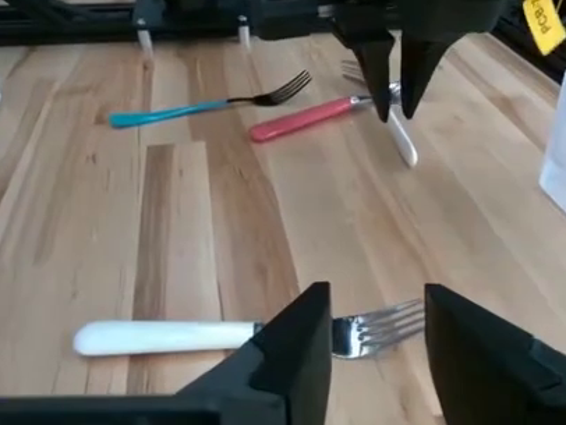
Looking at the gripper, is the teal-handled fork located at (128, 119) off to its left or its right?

Left!

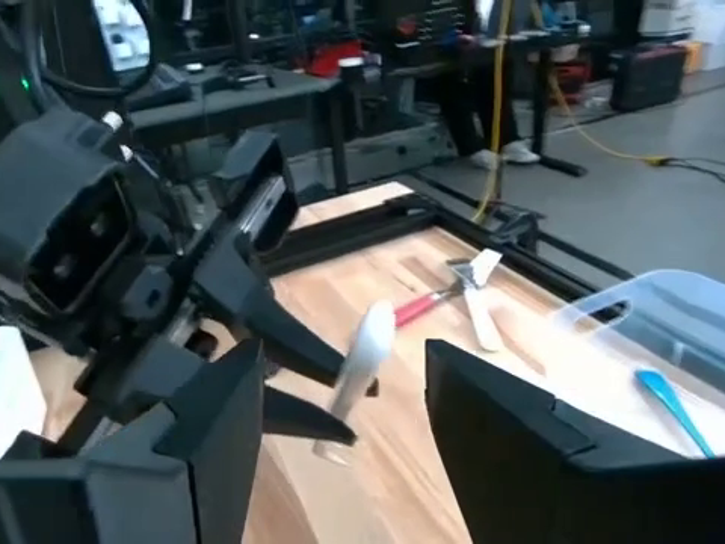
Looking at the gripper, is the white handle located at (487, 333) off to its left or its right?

Right!

